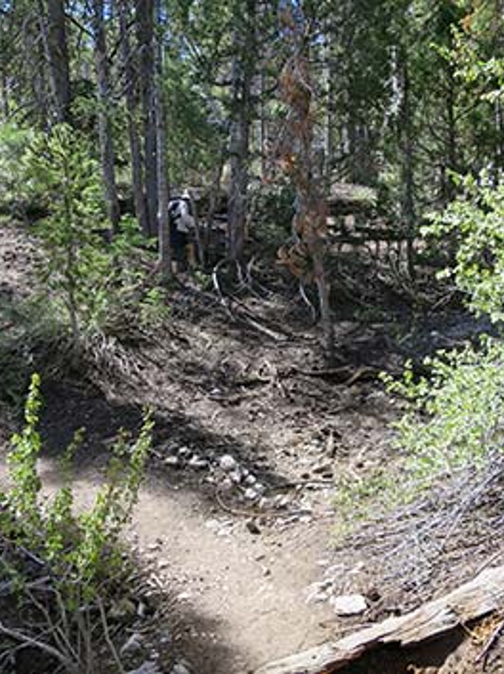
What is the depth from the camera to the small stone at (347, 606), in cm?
281.6
